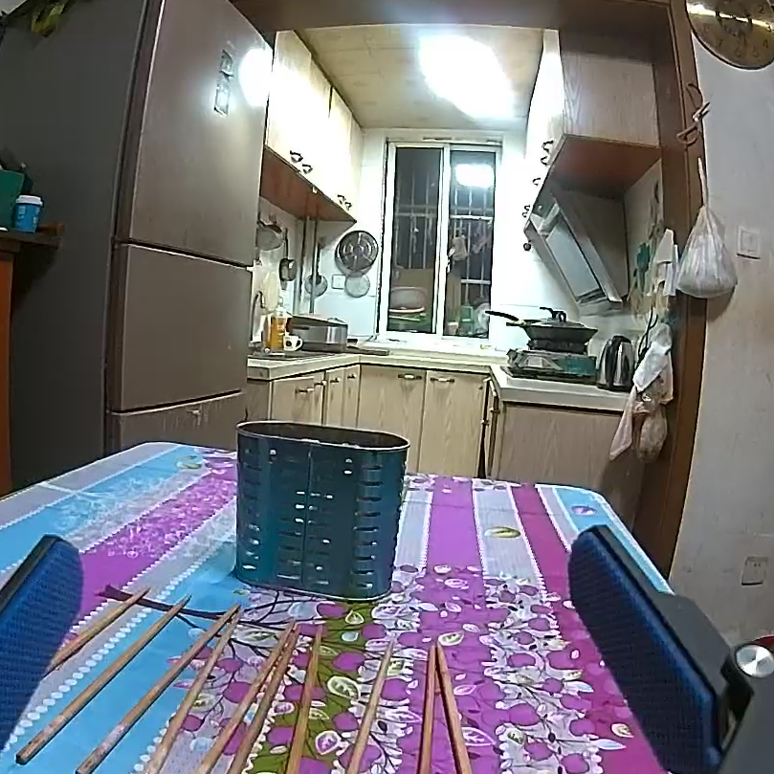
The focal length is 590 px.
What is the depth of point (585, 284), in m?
2.60
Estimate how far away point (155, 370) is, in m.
1.24
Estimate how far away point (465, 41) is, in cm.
238.9
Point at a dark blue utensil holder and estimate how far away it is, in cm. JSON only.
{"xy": [320, 493], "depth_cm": 48.3}
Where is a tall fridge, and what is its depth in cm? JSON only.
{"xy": [129, 117], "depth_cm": 110.8}
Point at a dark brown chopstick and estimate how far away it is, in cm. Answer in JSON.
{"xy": [140, 708], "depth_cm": 30.4}
